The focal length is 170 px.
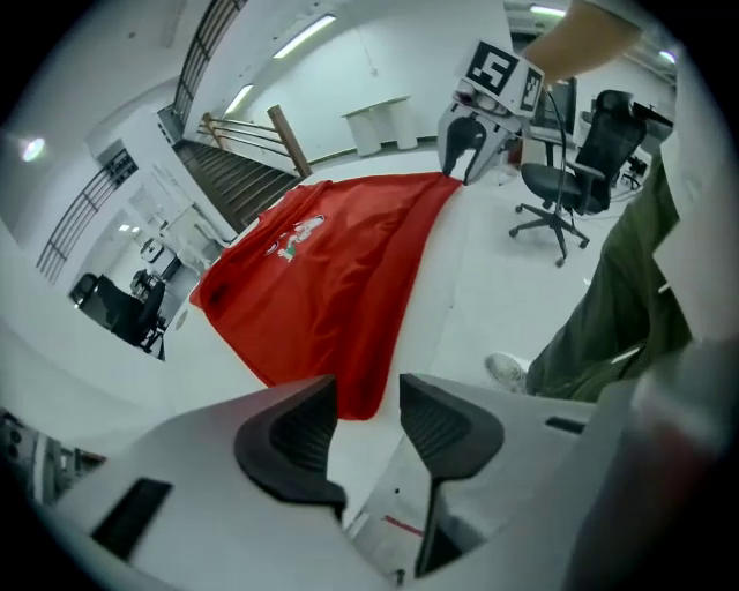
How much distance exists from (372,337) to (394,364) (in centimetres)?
2.8

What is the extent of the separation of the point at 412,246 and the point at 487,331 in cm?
10.9

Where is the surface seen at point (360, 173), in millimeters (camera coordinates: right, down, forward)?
(-16, -327, 426)

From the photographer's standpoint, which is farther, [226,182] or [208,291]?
[226,182]

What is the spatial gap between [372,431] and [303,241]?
10.95 inches

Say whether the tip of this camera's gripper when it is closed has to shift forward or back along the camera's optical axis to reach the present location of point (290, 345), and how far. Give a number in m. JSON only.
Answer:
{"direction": "forward", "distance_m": 0.047}

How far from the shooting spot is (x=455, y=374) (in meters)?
0.111

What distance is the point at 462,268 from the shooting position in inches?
6.37

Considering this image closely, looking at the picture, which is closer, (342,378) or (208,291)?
(342,378)

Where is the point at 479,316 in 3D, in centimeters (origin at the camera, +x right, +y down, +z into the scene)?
(9.5, 2.1, 13.0)

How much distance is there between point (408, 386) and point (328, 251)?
0.620 feet

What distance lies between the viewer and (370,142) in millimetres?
2353

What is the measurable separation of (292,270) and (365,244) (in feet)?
0.326

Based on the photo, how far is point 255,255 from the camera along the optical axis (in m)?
0.294

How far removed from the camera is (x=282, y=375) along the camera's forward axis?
14.3cm

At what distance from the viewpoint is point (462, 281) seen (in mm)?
154

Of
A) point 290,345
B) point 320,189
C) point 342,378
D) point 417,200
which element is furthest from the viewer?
point 320,189

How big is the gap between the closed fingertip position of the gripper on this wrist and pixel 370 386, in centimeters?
2.6

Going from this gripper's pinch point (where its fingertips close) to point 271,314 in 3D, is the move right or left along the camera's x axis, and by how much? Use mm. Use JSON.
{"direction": "left", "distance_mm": 119}

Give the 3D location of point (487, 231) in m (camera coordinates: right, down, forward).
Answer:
(0.147, -0.074, 0.179)

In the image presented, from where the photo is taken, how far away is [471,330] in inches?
4.95

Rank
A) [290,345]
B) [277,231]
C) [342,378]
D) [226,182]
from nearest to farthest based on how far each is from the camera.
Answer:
[342,378]
[290,345]
[277,231]
[226,182]

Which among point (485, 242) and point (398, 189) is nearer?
point (485, 242)

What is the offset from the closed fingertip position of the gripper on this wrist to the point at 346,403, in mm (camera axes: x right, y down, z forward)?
(-23, 30, 7)

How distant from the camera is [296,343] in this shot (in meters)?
0.156

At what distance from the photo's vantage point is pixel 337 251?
21.8cm

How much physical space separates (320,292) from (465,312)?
0.474 ft
